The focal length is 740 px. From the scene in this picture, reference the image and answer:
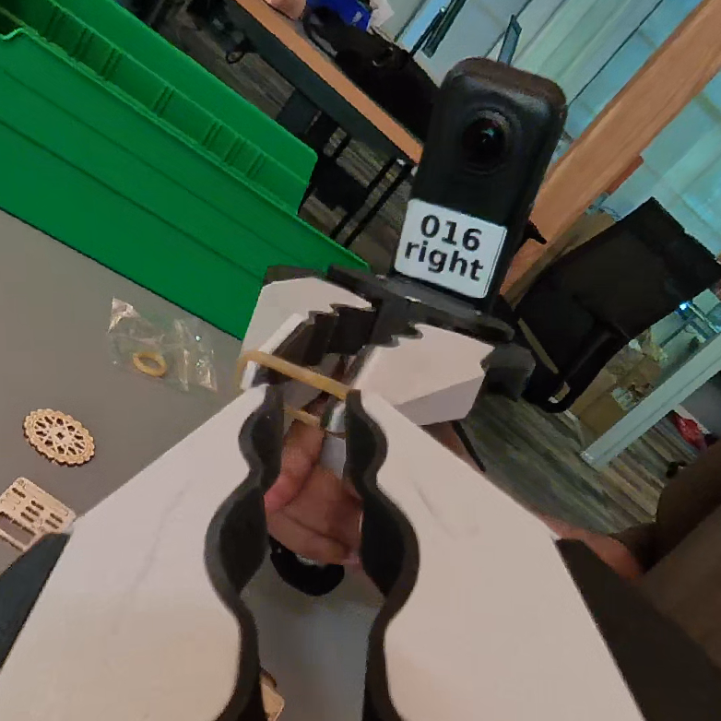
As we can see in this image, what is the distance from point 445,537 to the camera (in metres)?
0.093

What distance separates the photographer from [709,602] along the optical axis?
29.8cm

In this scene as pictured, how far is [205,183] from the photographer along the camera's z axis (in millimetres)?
468

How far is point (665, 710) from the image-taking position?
70 millimetres

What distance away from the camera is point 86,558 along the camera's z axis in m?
0.087

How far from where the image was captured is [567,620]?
81 millimetres

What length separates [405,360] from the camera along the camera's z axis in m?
0.187

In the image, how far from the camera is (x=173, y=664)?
2.85 inches

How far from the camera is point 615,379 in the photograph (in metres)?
4.492
